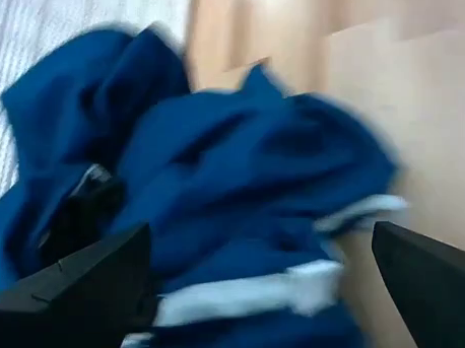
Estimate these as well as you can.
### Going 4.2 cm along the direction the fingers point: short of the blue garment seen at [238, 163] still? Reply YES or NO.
NO

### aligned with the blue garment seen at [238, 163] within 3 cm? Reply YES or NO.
YES

